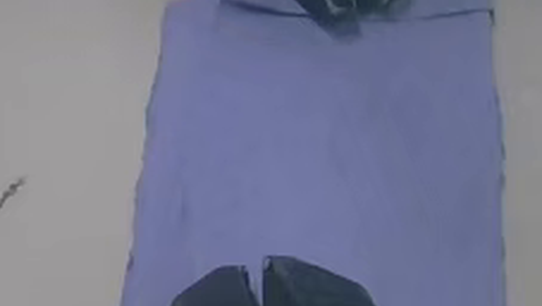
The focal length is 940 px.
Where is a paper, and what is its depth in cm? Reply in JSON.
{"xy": [342, 151], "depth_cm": 11.1}
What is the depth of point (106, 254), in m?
0.110
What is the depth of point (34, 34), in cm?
13.2
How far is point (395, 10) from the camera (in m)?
0.121
